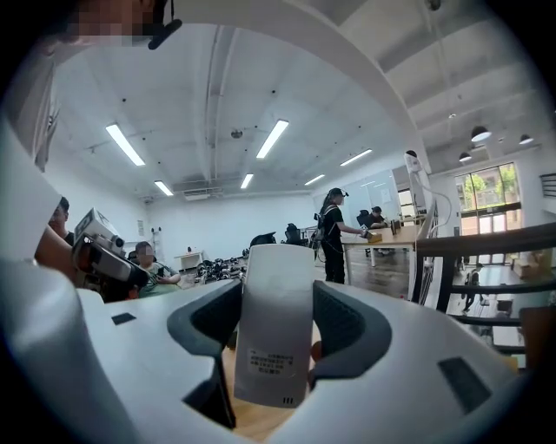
How far away does pixel (179, 160) sit from the point where this was shot (metres)? Number only.
3.03
What is the Euclidean distance between pixel (246, 157) and pixel (178, 202) (metres)? Number only.
3.39
Tell me whether pixel (388, 186) is closer to the camera than pixel (178, 202). Yes or no?
yes
Please report the distance between the lens and pixel (274, 145). Report lengths in metres. Number only.
3.81
Of pixel (196, 160) and pixel (208, 184), which is a longer way from the camera?
pixel (208, 184)
What is the depth value of pixel (246, 157) (metres)? Number only.
4.15
